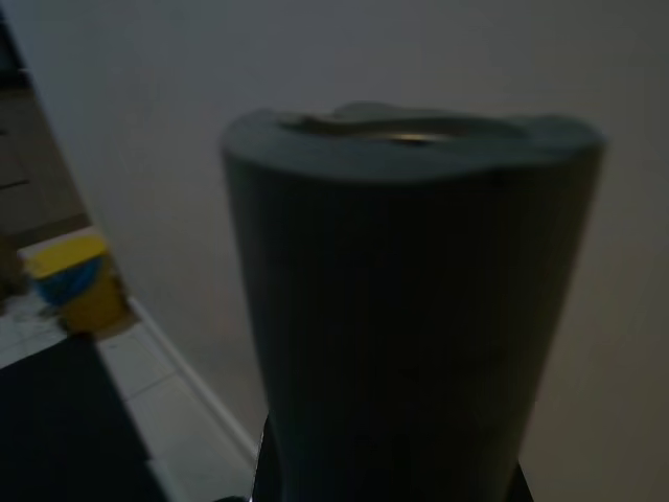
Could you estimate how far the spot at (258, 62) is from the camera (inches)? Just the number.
13.7
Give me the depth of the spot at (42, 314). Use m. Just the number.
1.522
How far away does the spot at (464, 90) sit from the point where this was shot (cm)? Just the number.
22.1
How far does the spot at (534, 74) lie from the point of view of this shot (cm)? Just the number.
19.3
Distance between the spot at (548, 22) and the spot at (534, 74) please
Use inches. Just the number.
0.8
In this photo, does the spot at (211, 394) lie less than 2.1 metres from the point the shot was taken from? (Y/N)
Y.
